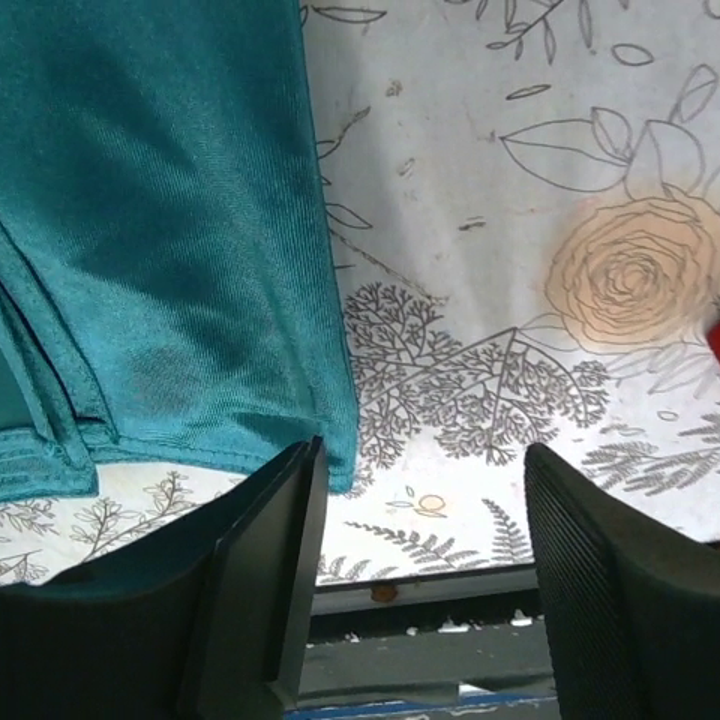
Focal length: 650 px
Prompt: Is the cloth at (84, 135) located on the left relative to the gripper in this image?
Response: Yes.

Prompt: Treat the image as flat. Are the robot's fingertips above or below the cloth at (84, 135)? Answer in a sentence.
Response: The robot's fingertips appear below the cloth at (84, 135) in the image.

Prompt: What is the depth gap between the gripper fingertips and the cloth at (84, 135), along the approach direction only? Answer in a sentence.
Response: The approach-axis offset between the TCP and the cloth at (84, 135) is 25 millimetres.

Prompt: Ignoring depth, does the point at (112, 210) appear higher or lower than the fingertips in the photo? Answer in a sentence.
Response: In the photo, the point at (112, 210) appears higher than the fingertips.

